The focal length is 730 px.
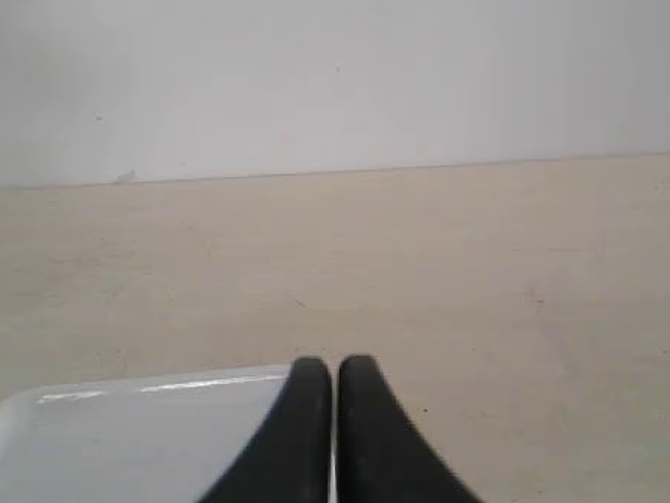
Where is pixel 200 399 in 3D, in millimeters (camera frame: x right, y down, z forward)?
(-77, 85, 429)

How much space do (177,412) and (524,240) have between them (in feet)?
0.937

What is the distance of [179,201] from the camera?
659 mm

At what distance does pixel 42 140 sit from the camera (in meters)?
0.678

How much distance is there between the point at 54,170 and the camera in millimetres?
695

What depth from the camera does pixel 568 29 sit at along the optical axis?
1.965ft

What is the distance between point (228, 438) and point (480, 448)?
5.25 inches

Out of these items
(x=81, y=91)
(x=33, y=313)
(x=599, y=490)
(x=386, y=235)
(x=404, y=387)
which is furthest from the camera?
(x=81, y=91)

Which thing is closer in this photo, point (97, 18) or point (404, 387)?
point (404, 387)

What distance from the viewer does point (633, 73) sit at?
0.619 meters

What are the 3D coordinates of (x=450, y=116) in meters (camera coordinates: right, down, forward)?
(0.103, -0.120, 0.648)

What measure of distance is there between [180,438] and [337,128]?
34.1cm

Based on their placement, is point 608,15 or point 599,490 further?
point 608,15

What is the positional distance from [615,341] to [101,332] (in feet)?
1.081

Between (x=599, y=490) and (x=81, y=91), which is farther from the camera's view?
(x=81, y=91)

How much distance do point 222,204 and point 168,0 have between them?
0.579ft

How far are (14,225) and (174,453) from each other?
33.8 centimetres

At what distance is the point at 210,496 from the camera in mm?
79

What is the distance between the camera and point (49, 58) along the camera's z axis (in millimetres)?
633

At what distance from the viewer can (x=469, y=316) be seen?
480 millimetres

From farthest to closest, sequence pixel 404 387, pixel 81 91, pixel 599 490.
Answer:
1. pixel 81 91
2. pixel 404 387
3. pixel 599 490

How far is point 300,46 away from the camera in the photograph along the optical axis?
2.022 feet

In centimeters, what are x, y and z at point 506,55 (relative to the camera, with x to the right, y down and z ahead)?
(14.6, -16.6, 61.4)
